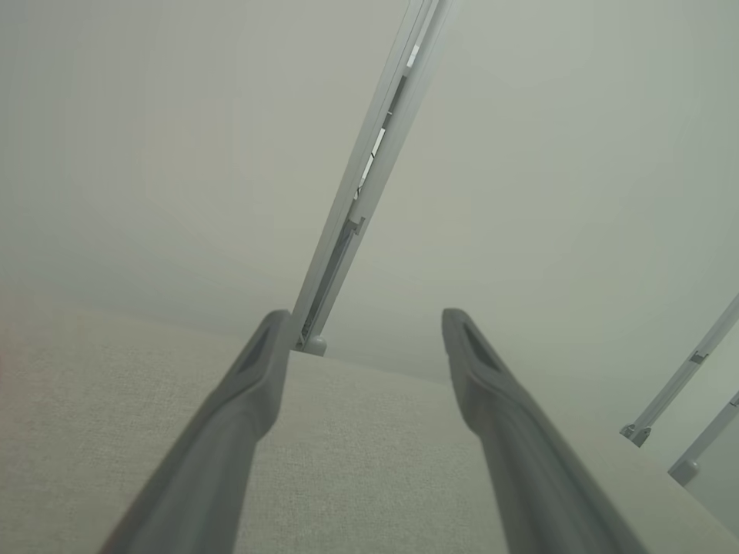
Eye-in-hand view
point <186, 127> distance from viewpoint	22.6 inches
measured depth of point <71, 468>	8.7 inches
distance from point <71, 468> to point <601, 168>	34.8 inches
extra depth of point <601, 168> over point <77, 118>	7.8 inches
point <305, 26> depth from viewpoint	21.9 inches
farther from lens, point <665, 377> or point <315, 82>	point <665, 377>
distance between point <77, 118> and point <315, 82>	13.7 inches
